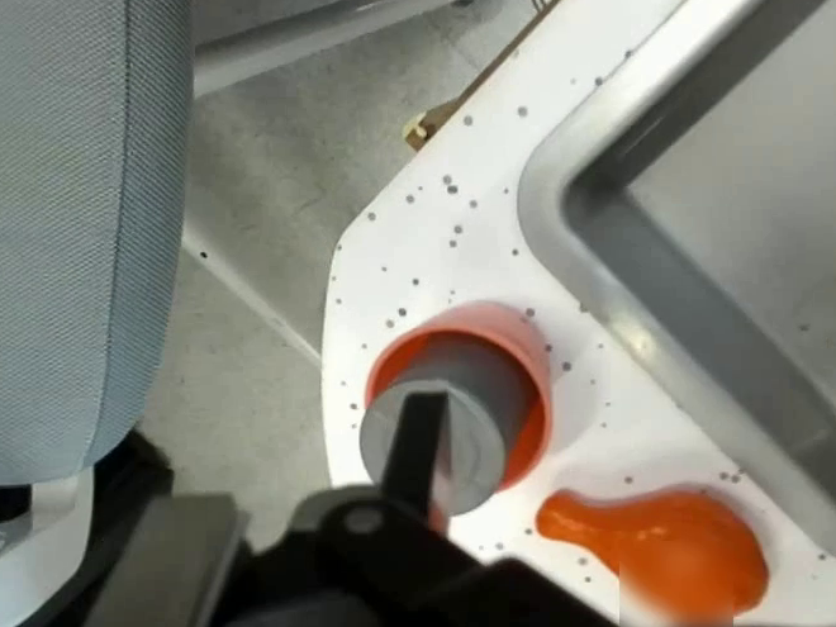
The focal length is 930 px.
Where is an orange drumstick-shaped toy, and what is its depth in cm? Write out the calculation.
Pixel: (677, 552)
Endpoints: (626, 588), (698, 489)
Span in pixels = sqrt((698 - 626)^2 + (588 - 489)^2) = 122 px
Actual span: about 4.1 cm
Depth = focal length * actual span / span in pixels = 930 * 4.1 / 122 = 31.3 cm
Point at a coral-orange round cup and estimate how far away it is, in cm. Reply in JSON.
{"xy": [497, 321], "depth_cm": 29.1}
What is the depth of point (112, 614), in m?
0.093
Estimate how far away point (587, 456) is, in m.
0.323
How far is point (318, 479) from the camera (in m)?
1.006
